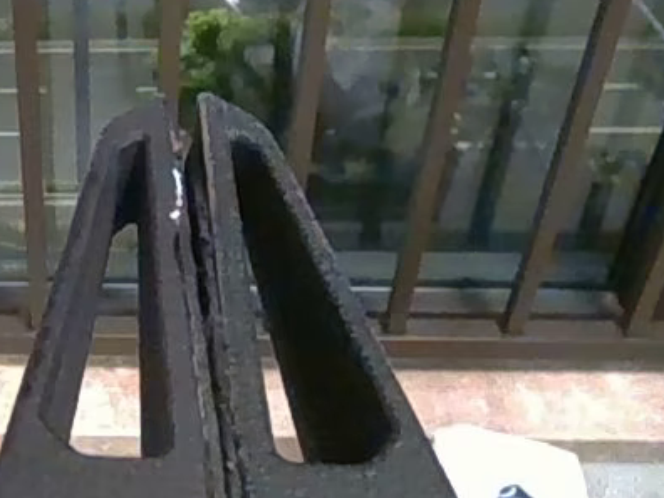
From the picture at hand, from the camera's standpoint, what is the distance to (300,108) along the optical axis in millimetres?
1016

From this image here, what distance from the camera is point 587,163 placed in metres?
1.17

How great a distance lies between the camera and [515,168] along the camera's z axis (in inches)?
45.31

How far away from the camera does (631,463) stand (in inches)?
49.60

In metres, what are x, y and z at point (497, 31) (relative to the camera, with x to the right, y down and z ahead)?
(0.141, -0.198, 1.024)

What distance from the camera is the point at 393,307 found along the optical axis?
1198 millimetres

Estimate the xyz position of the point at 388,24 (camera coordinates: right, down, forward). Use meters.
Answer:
(0.045, -0.202, 0.995)

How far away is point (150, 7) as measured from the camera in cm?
93.8

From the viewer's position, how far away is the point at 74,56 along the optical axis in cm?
96.1

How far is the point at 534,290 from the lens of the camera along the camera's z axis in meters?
1.22

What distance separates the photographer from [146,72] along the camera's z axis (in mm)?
983

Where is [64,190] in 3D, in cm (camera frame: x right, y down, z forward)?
(-26.6, -5.8, 105.2)
